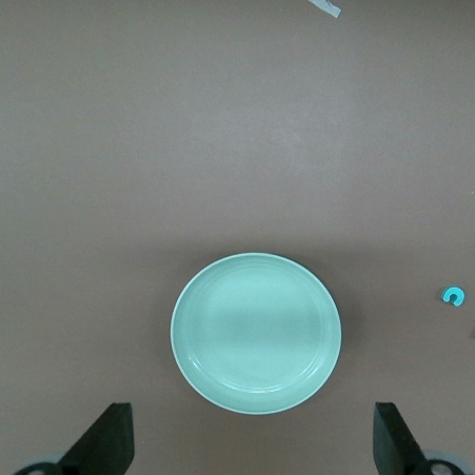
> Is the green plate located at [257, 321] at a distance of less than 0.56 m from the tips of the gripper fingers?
Yes.
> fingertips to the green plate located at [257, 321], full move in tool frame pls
Left 0.018 m; down 0.044 m; forward 0.325 m.
